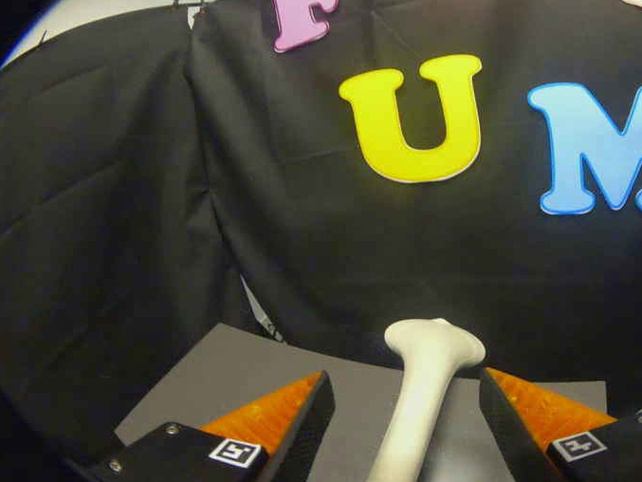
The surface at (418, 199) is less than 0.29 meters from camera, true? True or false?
false
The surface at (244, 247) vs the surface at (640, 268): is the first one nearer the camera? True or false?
false
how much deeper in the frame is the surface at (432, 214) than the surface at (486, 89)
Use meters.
approximately 0.165 meters
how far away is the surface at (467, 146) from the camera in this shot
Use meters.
approximately 0.574 meters
